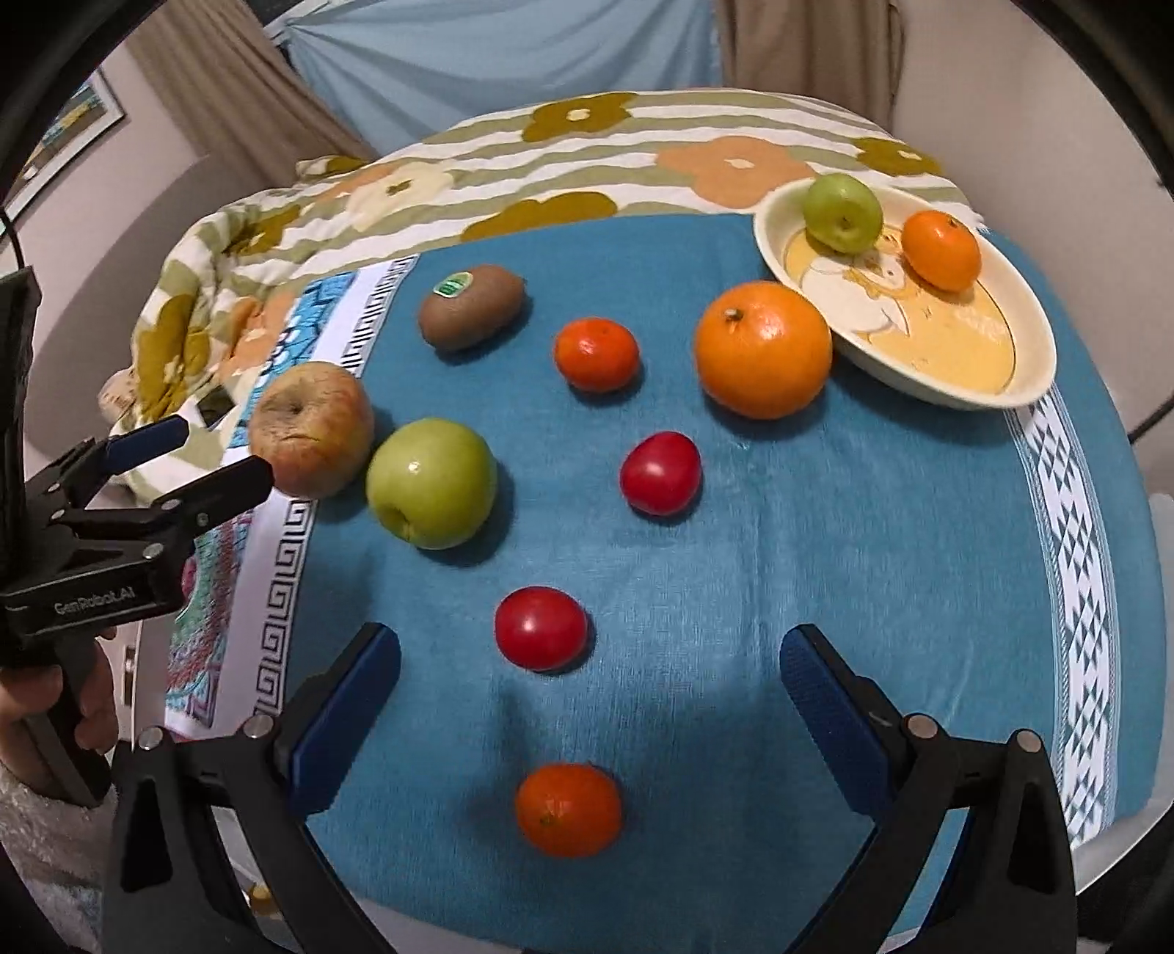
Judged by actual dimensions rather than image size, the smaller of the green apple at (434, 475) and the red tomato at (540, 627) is the red tomato.
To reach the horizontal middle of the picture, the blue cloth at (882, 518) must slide left.
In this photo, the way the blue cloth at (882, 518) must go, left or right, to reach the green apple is left.
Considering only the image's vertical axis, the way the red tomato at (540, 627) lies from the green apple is down.
